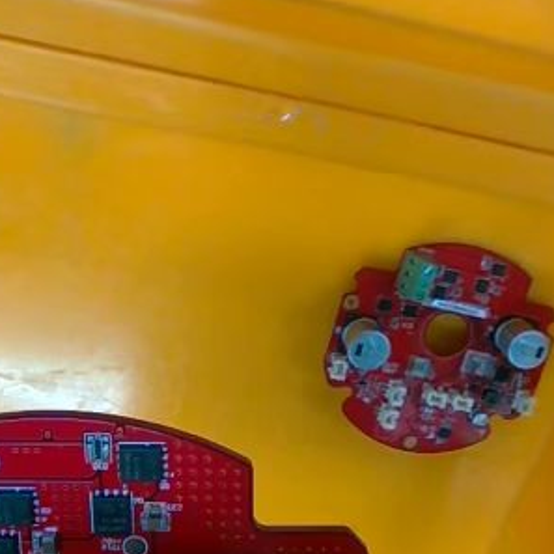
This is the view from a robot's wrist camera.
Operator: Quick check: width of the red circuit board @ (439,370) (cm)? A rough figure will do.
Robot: 9 cm.
